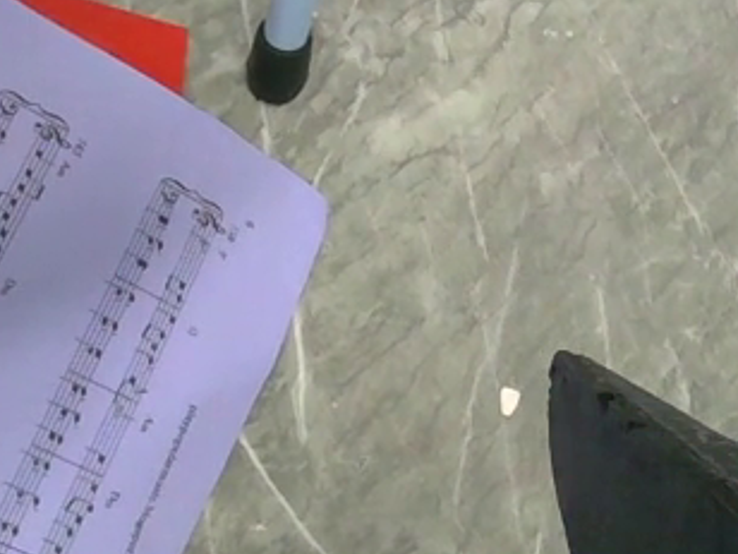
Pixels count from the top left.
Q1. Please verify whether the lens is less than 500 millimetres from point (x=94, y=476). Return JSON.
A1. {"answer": true}

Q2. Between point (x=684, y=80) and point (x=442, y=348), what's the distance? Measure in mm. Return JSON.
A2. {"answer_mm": 161}

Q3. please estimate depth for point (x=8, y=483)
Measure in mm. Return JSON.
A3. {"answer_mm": 275}

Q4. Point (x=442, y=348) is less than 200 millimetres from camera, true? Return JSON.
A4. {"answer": false}

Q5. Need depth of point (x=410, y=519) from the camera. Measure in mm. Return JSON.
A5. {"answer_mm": 347}

